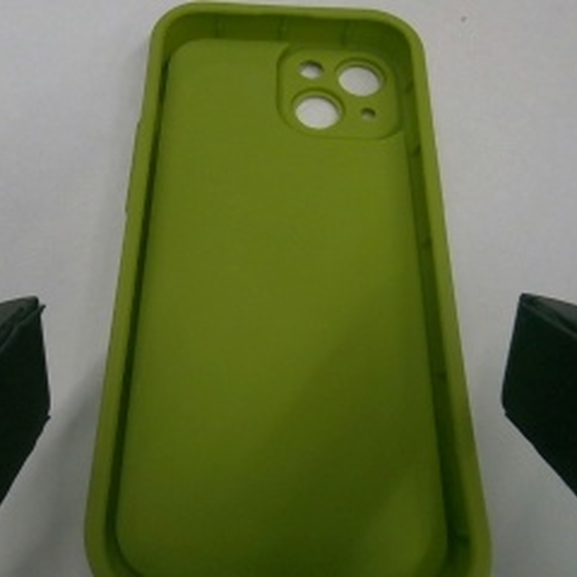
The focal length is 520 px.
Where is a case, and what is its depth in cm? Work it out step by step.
Position in the image: (287, 337)
Opposite edges: (119, 289), (453, 289)
Size in pixels = 453 - 119 = 334 px
Actual size ≈ 7.7 cm
Distance = focal length · actual size / size in pixels = 520 · 7.7 / 334 = 12.0 cm
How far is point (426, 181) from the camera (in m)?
0.13
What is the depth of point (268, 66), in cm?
15.4
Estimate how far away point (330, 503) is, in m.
0.11
